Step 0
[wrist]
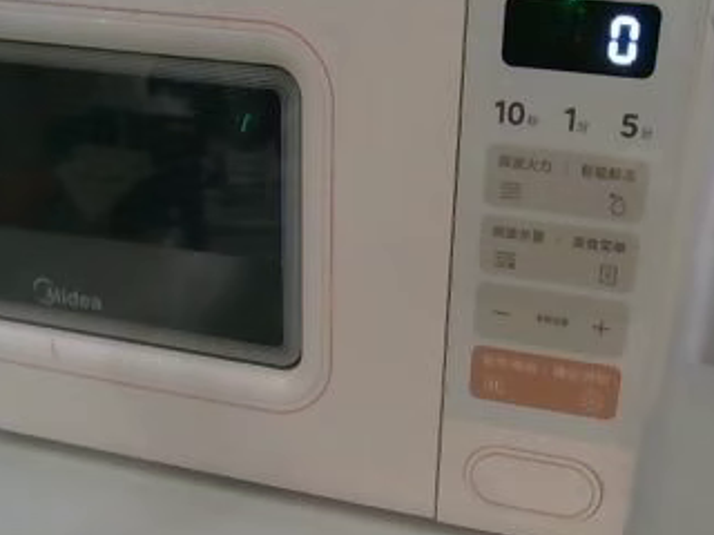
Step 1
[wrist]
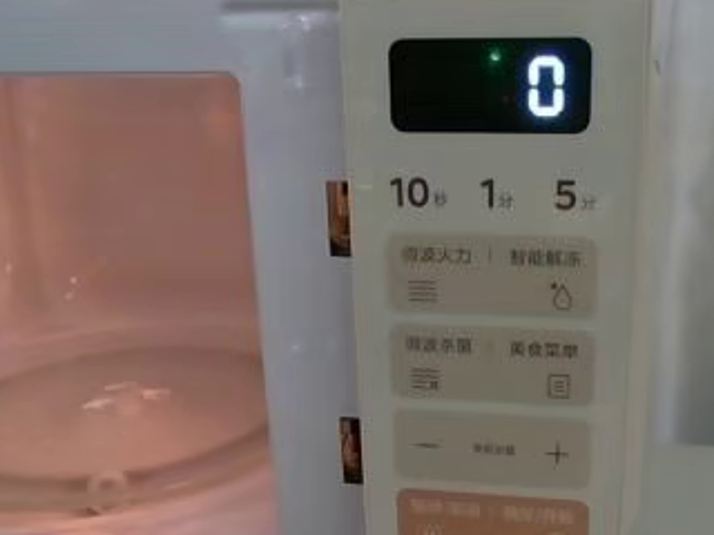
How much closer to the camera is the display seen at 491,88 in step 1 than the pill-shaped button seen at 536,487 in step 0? 0.137 m
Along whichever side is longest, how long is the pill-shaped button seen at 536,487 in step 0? 0.055 m
